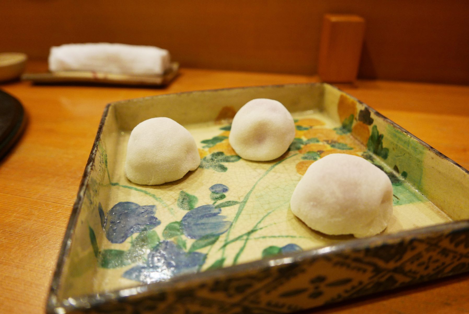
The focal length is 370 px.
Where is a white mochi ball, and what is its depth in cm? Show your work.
Pixel: (343, 196)
Opposite edges: (293, 192), (391, 202)
Apparent span = √((391 − 293)² + (202 − 192)²) = 99 px
Actual span ≈ 5.4 cm
Distance = focal length × actual span / apparent span = 370 × 5.4 / 99 = 20.2 cm
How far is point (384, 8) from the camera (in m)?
0.405
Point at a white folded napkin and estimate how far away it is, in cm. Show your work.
Pixel: (109, 59)
Opposite edges: (48, 56), (169, 60)
Apparent span = √((169 − 48)² + (60 − 56)²) = 121 px
Actual span ≈ 13.7 cm
Distance = focal length × actual span / apparent span = 370 × 13.7 / 121 = 41.9 cm
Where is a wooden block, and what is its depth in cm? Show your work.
Pixel: (340, 47)
Opposite edges: (335, 82), (345, 14)
Apparent span = √((345 − 335)² + (82 − 14)²) = 69 px
Actual span ≈ 7.4 cm
Distance = focal length × actual span / apparent span = 370 × 7.4 / 69 = 39.7 cm
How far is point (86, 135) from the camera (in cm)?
32.3
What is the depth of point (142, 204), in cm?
23.3
